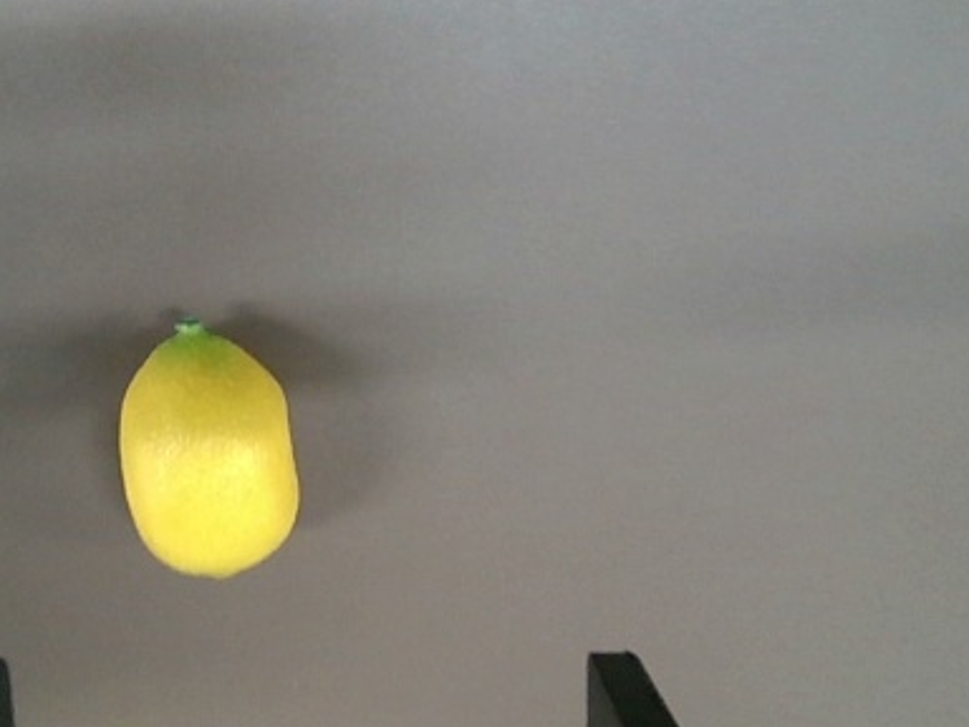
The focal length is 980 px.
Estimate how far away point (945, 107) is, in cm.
34.6
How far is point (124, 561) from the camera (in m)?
0.390
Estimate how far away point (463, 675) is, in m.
0.416
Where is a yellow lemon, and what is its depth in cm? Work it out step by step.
Location: (213, 455)
Edges: (187, 318), (224, 576)
Apparent span = sqrt((224 - 187)^2 + (576 - 318)^2) = 261 px
Actual span: about 8.9 cm
Distance = focal length * actual span / apparent span = 980 * 8.9 / 261 = 33.4 cm
